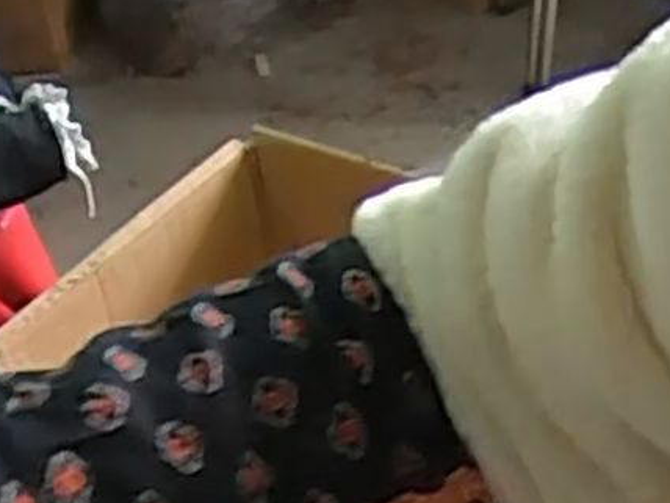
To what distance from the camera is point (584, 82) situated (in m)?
0.35

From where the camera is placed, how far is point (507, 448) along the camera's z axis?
12.86 inches

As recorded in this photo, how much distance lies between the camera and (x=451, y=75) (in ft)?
6.67

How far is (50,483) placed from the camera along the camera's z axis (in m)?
0.29

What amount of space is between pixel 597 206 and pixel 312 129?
152.2 centimetres

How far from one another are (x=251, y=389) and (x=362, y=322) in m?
0.04

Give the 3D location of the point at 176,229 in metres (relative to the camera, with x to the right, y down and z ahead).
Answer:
(-0.123, -0.017, 0.936)

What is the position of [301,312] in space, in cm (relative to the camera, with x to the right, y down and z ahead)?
(-1.0, 1.7, 34.8)

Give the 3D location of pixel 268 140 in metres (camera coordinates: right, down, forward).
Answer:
(-0.055, -0.090, 0.992)

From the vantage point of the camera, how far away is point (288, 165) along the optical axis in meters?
0.97

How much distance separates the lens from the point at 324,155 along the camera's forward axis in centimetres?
97.3

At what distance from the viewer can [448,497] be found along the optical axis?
345 mm

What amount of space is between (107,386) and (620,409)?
0.13m

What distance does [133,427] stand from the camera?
305mm

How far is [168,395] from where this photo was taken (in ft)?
1.05
